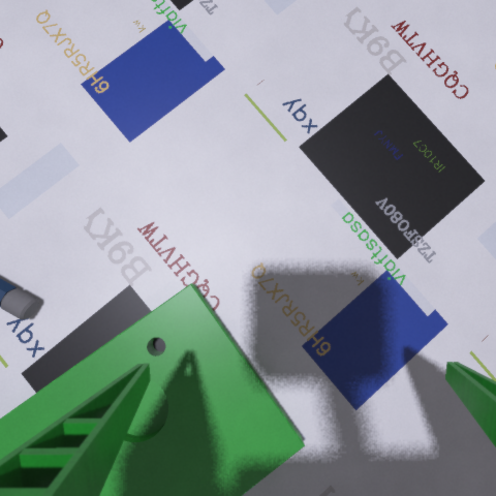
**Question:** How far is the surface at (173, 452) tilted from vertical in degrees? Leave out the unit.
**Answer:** 90

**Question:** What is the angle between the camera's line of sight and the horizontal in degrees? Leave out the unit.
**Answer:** 84

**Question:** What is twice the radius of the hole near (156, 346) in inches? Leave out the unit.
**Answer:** 0.3

